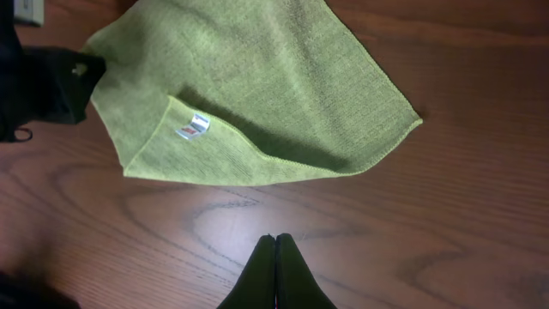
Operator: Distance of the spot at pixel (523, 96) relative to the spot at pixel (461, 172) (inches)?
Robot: approx 3.1in
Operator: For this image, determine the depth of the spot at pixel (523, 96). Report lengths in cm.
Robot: Close to 23.1cm.
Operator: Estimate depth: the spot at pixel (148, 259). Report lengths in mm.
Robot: The depth is 338mm.
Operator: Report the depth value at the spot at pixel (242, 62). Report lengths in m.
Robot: 0.294m or so.
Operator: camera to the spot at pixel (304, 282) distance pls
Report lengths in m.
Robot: The depth is 0.062m.
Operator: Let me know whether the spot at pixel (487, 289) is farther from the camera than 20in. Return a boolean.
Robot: False
